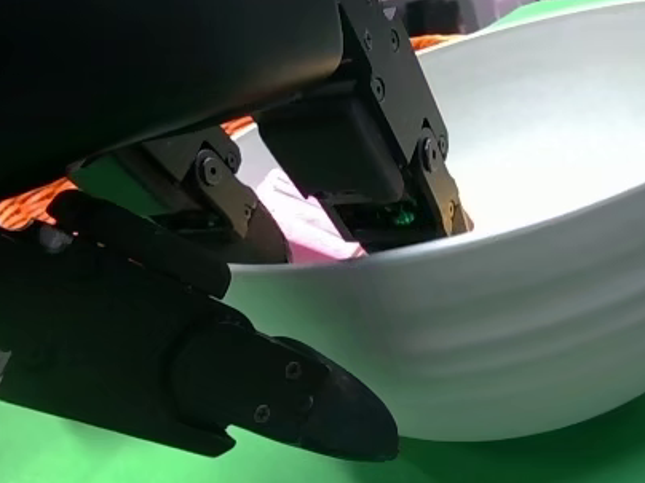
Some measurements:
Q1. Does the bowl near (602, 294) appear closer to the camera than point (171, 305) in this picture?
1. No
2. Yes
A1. 1. No

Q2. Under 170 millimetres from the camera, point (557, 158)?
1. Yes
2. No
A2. 2. No

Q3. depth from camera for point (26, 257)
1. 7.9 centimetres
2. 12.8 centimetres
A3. 1. 7.9 centimetres

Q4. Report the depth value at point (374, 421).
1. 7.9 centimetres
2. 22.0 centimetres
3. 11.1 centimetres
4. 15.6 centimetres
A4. 3. 11.1 centimetres

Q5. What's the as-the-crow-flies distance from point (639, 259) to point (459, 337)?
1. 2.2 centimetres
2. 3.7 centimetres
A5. 2. 3.7 centimetres

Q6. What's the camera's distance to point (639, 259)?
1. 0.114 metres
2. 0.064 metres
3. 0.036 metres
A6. 1. 0.114 metres

